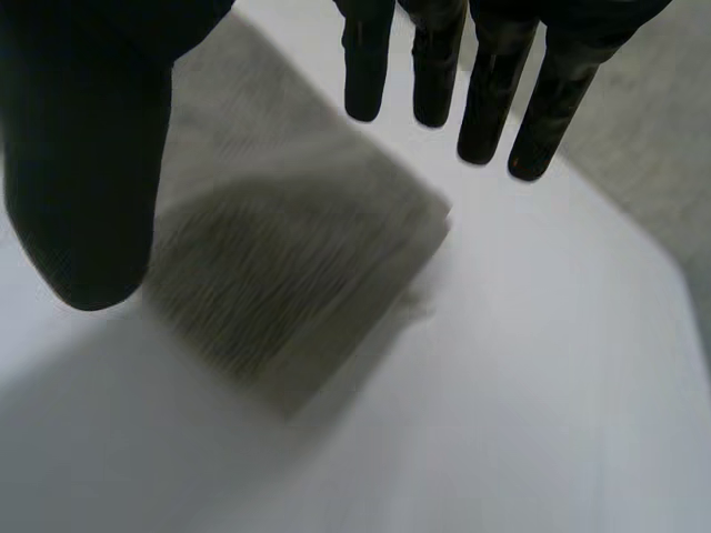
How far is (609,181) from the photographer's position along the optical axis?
0.58 m

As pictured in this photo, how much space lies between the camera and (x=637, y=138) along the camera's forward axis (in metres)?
0.55

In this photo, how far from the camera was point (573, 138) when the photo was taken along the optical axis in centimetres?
58.2

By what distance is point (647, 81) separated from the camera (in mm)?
518

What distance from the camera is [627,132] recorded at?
1.804 ft

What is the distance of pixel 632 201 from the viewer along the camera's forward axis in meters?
0.58

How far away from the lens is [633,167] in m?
0.56

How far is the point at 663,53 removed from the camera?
50.0cm

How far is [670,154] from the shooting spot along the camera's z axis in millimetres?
537
